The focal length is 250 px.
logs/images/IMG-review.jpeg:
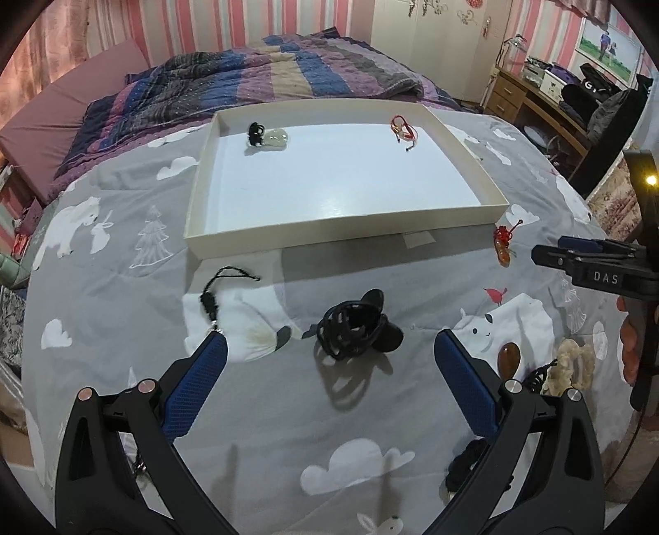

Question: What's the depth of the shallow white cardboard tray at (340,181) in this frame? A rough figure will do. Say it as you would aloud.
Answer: twenty-seven centimetres

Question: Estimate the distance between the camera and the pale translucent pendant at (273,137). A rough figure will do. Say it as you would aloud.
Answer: twenty-nine centimetres

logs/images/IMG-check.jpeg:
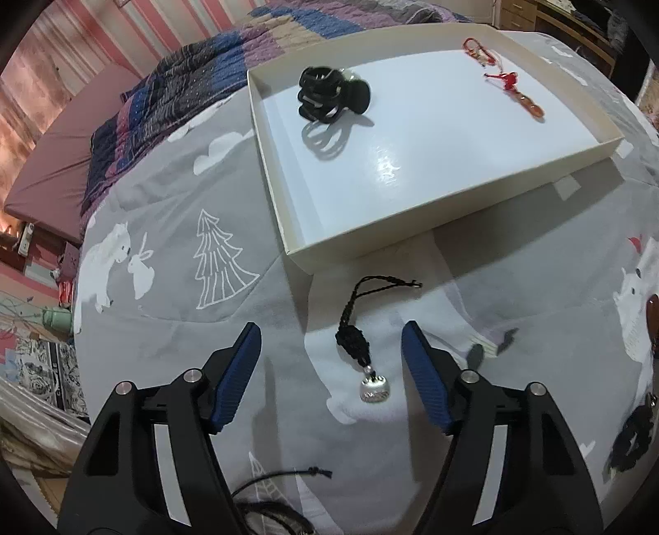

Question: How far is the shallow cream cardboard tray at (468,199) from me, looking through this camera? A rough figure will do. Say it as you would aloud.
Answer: twelve centimetres

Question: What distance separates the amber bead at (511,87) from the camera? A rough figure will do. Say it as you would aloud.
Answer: sixteen centimetres

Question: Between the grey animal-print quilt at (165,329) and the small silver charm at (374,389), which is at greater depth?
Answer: the grey animal-print quilt

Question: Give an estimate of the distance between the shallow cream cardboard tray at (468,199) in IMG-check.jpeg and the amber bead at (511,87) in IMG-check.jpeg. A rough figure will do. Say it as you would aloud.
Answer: eighteen centimetres

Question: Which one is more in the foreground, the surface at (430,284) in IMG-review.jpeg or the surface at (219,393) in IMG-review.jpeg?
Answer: the surface at (219,393) in IMG-review.jpeg

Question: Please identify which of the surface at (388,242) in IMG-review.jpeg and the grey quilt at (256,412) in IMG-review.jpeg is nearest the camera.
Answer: the grey quilt at (256,412) in IMG-review.jpeg

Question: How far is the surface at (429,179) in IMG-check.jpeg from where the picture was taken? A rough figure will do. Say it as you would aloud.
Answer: fifteen centimetres

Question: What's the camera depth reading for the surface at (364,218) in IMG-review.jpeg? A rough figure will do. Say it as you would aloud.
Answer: twenty centimetres

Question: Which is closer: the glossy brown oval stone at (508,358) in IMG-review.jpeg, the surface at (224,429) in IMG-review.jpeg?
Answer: the surface at (224,429) in IMG-review.jpeg

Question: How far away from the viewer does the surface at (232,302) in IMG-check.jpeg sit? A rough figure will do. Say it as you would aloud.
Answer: fifteen centimetres

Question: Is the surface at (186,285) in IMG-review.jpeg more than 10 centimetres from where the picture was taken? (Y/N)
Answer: Y

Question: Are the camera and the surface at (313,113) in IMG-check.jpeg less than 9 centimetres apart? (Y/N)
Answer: N

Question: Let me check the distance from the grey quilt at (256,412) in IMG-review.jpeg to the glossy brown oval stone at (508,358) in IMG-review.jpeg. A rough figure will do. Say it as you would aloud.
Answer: twenty-one centimetres

